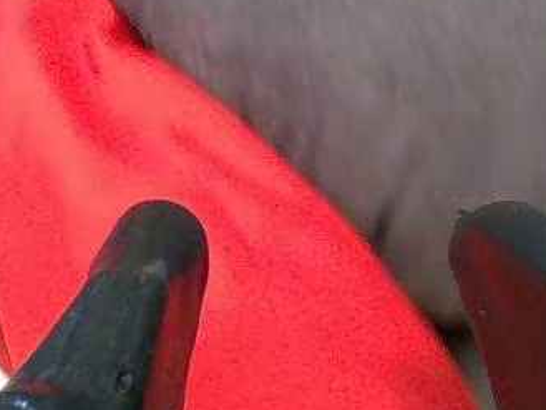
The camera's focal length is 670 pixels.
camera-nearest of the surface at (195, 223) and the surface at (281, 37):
surface at (195, 223)
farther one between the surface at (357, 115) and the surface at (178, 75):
surface at (178, 75)
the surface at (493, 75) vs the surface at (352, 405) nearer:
surface at (352, 405)
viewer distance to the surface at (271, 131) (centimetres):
21.6
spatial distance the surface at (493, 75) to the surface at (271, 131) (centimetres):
6.8
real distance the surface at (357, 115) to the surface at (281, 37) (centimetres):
3.4
